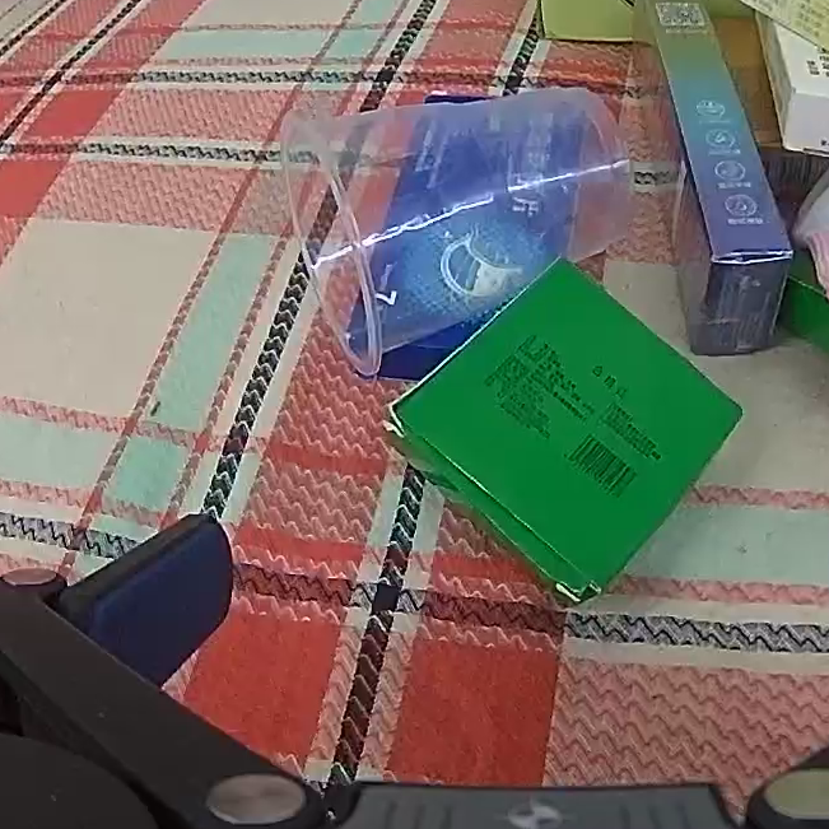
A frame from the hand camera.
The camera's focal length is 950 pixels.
**Question:** If arms enter from the left and right edges of the photo and the nearer arm always does the grasp, should the left arm take the tall dark-blue carton at pixel (718, 182)?
**Answer:** no

**Question:** Moving the flat green carton at pixel (566, 419) the greatest distance sideways to touch a side border, which border, right or left, would it touch?
**Answer:** left

